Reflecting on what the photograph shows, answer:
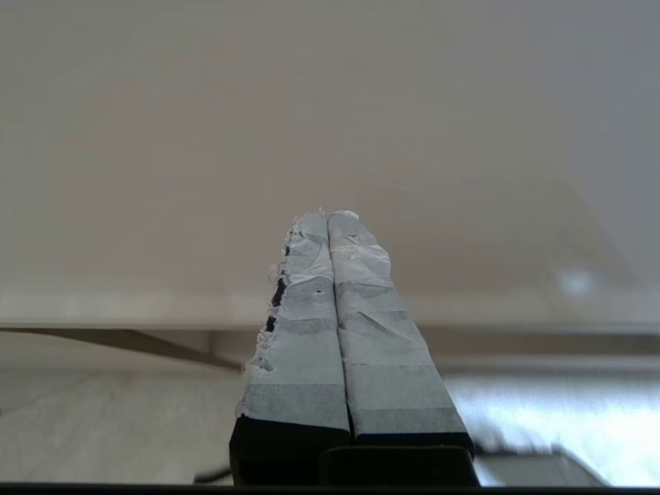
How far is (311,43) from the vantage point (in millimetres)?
231

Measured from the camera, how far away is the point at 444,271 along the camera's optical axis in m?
0.207

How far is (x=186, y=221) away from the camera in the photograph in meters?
0.207

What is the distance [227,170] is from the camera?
212mm

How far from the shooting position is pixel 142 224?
205 millimetres

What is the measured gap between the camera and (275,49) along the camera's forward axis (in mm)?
228

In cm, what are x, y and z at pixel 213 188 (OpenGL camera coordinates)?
(-5.6, 2.8, -21.0)

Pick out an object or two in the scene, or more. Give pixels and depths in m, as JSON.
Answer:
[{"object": "pale counter", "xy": [124, 172], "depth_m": 0.208}]

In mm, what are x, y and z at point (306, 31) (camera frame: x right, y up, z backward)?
(-12, 112, -233)

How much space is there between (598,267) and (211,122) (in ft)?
0.625

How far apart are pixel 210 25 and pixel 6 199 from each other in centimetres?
13.6

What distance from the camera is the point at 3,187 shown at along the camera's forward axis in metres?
0.204

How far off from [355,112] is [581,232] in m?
0.117

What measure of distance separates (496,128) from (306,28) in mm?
109

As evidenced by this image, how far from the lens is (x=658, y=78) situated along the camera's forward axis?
0.234 meters
